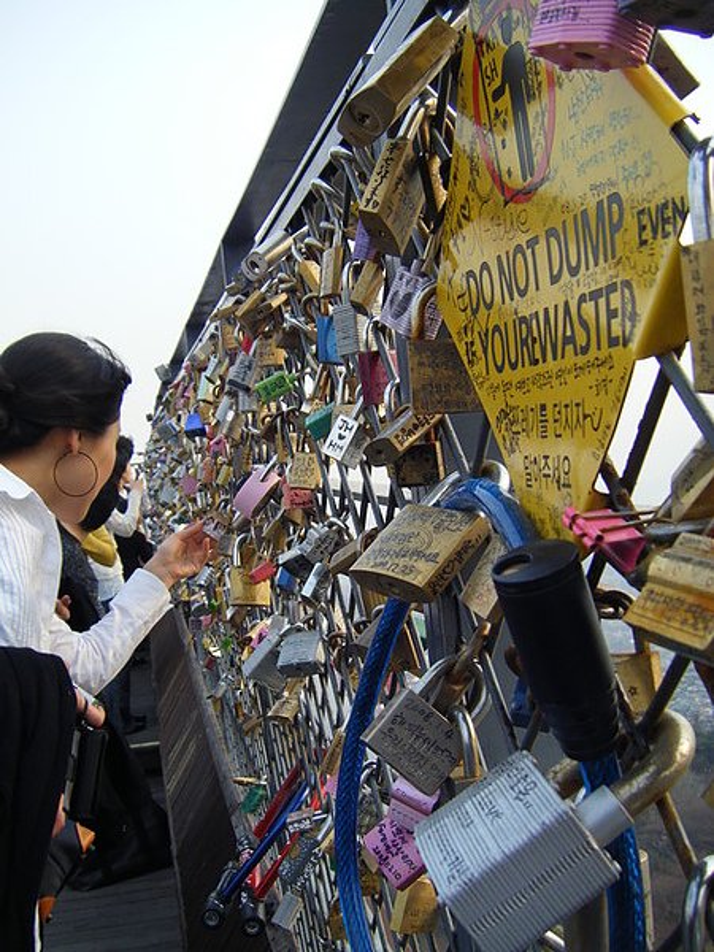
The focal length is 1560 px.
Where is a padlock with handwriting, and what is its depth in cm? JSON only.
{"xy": [395, 189], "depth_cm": 66.6}
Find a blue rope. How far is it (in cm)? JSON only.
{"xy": [370, 695], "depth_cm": 69.6}
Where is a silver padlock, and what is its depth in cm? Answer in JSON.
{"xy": [416, 735], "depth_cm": 63.5}
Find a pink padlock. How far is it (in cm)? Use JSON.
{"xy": [608, 535], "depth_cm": 52.4}
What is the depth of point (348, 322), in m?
0.819
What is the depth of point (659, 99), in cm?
51.1
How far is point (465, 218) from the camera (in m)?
0.646
